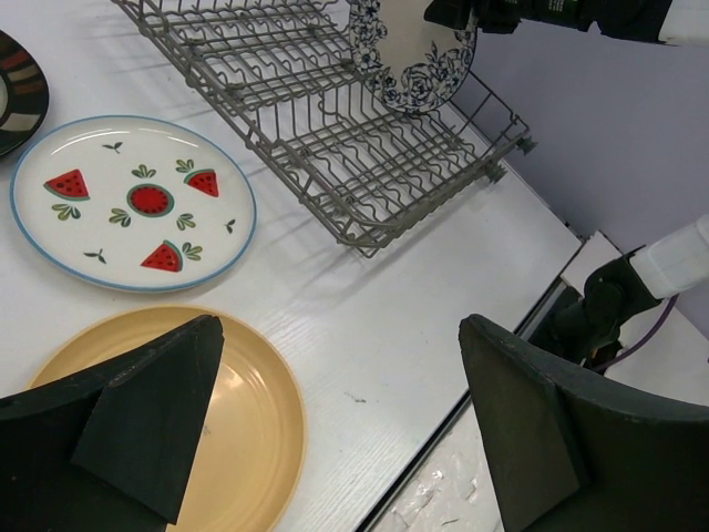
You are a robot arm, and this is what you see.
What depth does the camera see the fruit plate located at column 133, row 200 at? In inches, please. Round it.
16 in
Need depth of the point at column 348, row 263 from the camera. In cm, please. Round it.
49 cm
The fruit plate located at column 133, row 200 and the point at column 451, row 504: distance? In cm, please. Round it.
41 cm
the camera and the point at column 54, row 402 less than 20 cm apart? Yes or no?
yes
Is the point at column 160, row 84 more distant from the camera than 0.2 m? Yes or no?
yes
